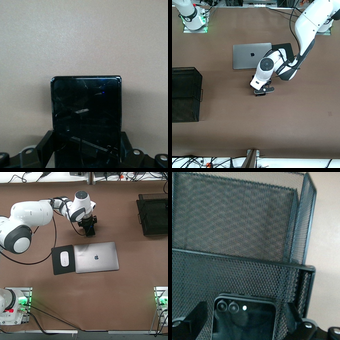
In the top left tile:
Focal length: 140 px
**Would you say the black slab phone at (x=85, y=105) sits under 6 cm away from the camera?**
no

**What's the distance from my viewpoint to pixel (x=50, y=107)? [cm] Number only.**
16.0

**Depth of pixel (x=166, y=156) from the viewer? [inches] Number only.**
3.8

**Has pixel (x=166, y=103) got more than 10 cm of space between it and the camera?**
yes

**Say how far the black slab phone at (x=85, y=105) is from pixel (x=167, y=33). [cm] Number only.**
12.8

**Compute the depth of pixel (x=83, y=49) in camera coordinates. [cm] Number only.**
15.4

